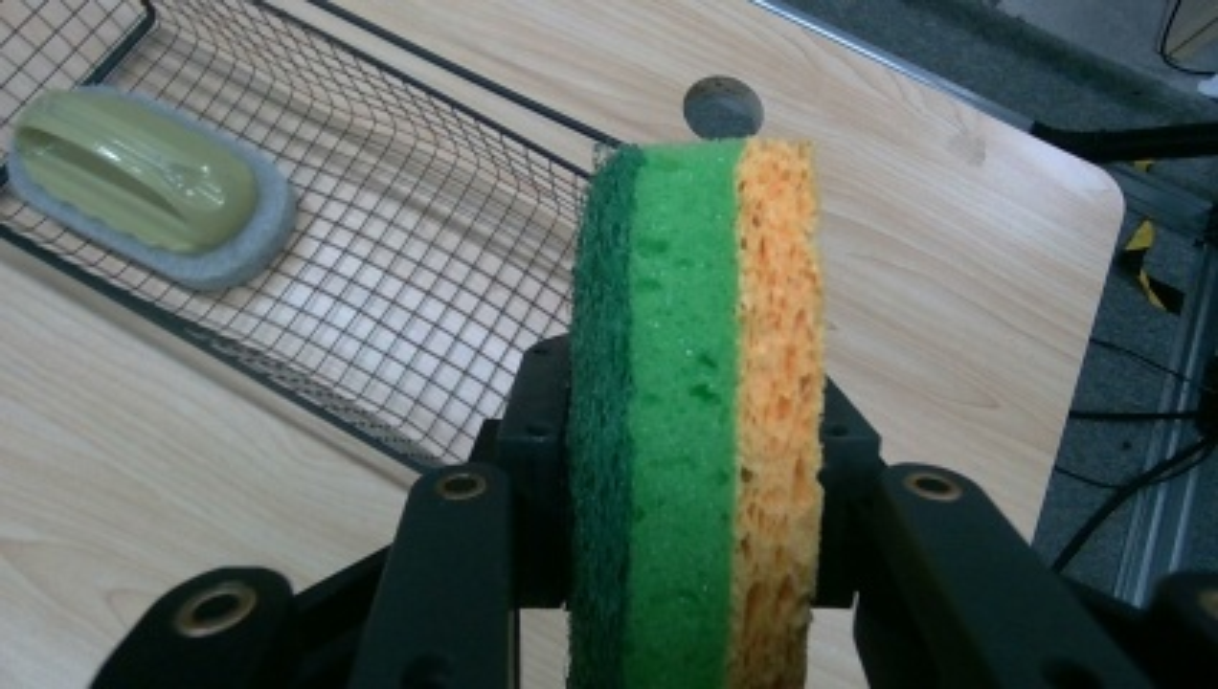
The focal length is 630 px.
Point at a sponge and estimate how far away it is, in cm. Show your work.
Location: (162, 190)
Endpoints: (118, 250), (183, 119)
Apparent size = √((183 - 118)² + (250 - 119)²) = 146 px
Actual size ≈ 7.3 cm
Depth = focal length × actual size / apparent size = 630 × 7.3 / 146 = 31.5 cm
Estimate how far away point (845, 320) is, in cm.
34.6
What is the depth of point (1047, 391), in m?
0.344
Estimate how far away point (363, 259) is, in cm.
33.4
